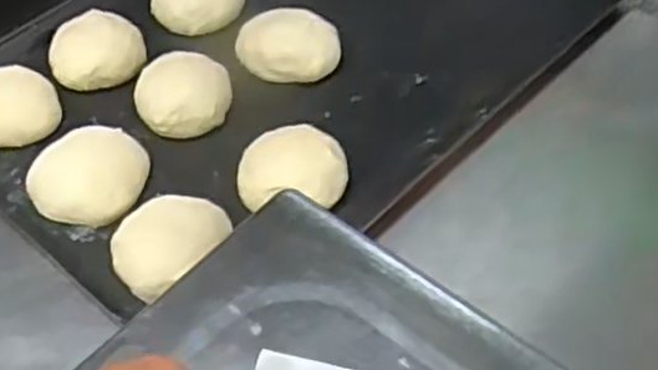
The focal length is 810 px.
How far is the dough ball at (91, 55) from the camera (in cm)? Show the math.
Opposite edges: (47, 52), (147, 53)
Physical span ≈ 9.5 cm
Span in the image = √((147 - 47)² + (53 - 52)²) = 100 px
Depth = focal length · physical span / span in the image = 810 · 9.5 / 100 = 77.0 cm
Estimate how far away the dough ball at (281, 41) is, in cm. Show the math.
Opposite edges: (234, 47), (341, 47)
Physical span ≈ 10.2 cm
Span in the image = 341 - 234 = 107 px
Depth = focal length · physical span / span in the image = 810 · 10.2 / 107 = 77.2 cm
